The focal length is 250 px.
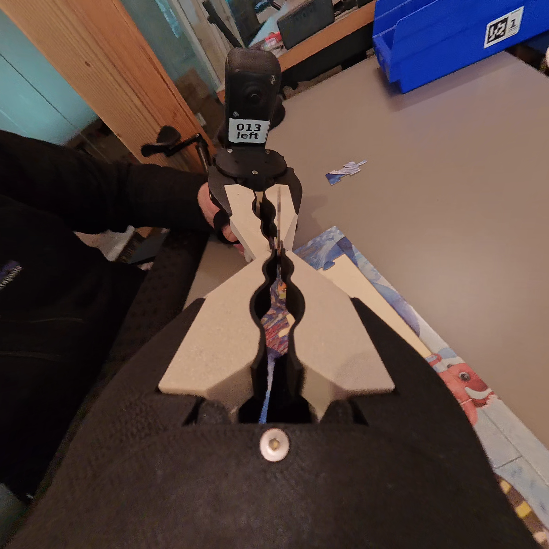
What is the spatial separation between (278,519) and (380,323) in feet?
0.198

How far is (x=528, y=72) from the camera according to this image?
12.69 inches

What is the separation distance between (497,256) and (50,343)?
1.533ft

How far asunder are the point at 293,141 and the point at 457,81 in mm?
285

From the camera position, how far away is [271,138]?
22.83 inches

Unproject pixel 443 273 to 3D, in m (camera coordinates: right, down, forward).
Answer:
(0.155, -0.001, 0.221)

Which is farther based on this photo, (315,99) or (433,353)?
(315,99)

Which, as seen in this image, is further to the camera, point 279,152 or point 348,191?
point 279,152

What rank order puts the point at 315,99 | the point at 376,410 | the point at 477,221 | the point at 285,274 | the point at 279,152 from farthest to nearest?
the point at 315,99 > the point at 279,152 > the point at 477,221 > the point at 285,274 > the point at 376,410

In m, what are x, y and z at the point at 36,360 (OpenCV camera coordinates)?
(-0.260, 0.095, 0.274)

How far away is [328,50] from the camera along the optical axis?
62.4 centimetres

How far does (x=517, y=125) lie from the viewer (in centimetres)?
28.1

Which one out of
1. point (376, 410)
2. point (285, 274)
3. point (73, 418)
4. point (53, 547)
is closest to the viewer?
point (53, 547)

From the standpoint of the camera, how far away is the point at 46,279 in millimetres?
308

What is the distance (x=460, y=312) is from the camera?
198 millimetres

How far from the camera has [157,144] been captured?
64.6 centimetres

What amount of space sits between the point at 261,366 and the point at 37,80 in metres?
2.664

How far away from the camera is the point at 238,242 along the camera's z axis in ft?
1.049

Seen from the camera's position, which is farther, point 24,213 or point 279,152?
point 279,152

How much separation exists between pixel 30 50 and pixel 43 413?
2.494 metres

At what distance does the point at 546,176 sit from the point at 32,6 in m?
0.957

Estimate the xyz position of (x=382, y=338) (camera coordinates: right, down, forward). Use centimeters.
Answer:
(3.5, 2.0, 7.8)

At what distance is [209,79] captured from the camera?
3.901 meters
